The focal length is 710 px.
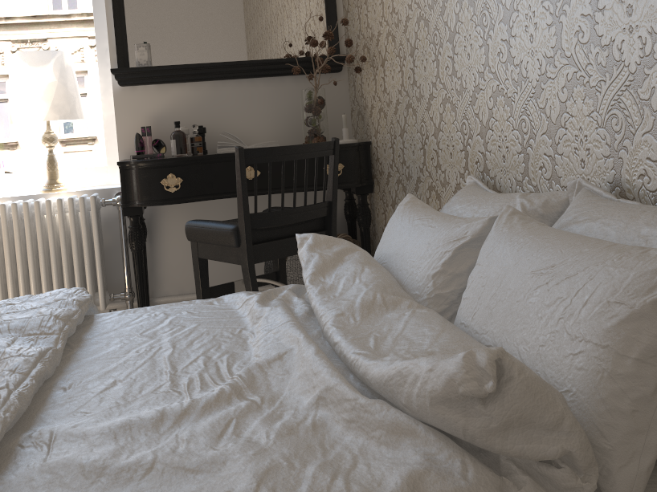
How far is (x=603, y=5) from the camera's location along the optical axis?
52.9 inches

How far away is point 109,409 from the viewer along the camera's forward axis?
1.14 m

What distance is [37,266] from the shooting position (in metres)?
3.18

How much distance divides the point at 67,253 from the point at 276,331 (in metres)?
2.08

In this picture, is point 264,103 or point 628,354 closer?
point 628,354

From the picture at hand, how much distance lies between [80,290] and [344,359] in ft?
2.82

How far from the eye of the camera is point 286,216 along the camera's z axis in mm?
2491

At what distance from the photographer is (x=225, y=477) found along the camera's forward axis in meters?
0.89

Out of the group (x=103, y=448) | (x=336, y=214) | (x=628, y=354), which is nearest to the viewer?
(x=628, y=354)

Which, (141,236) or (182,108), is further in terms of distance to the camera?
(182,108)

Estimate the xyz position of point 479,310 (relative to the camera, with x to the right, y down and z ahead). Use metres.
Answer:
(0.25, 0.10, 1.20)

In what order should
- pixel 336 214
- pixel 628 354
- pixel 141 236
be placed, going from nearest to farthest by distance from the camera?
pixel 628 354 < pixel 336 214 < pixel 141 236

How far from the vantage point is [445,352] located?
3.27 ft

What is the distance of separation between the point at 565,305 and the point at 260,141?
8.35ft

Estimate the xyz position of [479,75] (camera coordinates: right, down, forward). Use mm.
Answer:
(418, -473, 1939)

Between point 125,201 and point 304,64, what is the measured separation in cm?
107

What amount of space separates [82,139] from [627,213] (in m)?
2.90

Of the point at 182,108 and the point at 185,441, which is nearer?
the point at 185,441

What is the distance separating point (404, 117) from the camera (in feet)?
8.63

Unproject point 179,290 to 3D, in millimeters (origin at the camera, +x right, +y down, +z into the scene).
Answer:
(-711, 212, 3408)

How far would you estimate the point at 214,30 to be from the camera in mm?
3249

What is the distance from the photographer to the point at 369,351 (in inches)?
45.5

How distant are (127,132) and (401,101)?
136cm
